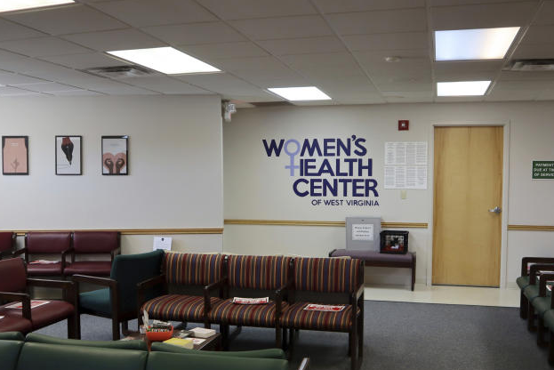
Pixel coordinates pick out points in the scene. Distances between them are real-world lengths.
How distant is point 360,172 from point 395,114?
996 mm

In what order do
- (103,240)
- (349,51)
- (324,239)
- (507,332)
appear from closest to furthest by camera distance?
1. (349,51)
2. (507,332)
3. (103,240)
4. (324,239)

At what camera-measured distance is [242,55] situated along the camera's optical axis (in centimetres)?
482

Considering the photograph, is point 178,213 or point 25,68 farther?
point 178,213

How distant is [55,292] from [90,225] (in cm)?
102

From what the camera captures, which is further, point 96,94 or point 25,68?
point 96,94

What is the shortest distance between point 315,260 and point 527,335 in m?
2.40

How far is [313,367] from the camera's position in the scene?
15.4ft

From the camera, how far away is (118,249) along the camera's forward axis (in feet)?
23.8

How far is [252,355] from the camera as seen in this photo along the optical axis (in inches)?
94.2

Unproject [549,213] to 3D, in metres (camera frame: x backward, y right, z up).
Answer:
(-8.04, 3.82, -0.40)

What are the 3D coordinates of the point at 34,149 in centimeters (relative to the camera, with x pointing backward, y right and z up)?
(-738, -334, 48)

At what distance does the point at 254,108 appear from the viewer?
876cm

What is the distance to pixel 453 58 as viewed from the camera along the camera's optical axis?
4.97 m

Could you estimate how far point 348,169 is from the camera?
27.9 ft

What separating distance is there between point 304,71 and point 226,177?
3.67m

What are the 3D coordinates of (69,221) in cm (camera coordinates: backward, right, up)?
(-740, -285, -50)

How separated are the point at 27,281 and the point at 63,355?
132 inches

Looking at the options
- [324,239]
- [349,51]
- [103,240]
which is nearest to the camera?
[349,51]

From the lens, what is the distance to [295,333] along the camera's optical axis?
5.66m

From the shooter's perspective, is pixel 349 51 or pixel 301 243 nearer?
pixel 349 51

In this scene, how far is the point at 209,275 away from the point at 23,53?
103 inches

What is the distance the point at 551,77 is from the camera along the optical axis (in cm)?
596
